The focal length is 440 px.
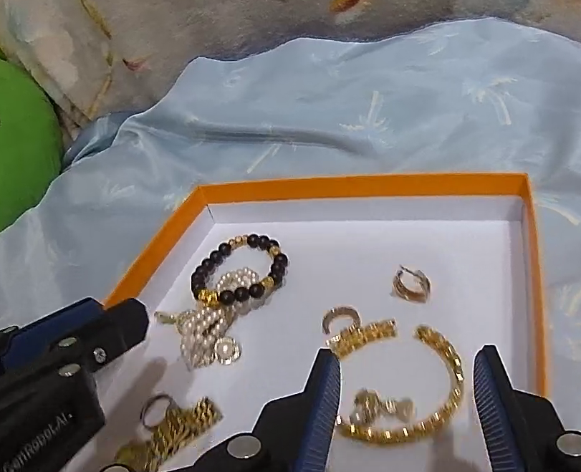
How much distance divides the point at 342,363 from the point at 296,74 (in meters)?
0.256

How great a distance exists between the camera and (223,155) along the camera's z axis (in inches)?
14.22

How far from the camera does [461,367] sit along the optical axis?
0.530ft

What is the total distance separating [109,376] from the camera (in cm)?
22.0

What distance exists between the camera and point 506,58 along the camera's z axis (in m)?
0.279

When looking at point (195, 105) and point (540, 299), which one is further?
point (195, 105)

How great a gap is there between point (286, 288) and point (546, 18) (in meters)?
0.298

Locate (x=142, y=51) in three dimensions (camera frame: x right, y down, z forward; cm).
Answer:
(-17.3, -19.8, 44.1)

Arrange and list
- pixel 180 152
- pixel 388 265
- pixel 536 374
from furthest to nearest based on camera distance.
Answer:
pixel 180 152, pixel 388 265, pixel 536 374

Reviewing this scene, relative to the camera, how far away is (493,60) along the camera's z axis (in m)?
0.282

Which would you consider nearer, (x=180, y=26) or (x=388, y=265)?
(x=388, y=265)

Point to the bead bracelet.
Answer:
(239, 270)

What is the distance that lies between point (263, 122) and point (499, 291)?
0.232m

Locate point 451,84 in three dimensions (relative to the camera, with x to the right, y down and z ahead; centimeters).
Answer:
(11.0, -11.0, 28.8)

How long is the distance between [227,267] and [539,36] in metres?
0.276

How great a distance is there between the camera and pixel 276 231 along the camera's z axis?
27.5 cm

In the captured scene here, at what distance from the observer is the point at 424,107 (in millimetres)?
288

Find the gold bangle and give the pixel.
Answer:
[404, 388]

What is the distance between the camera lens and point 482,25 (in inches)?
11.81
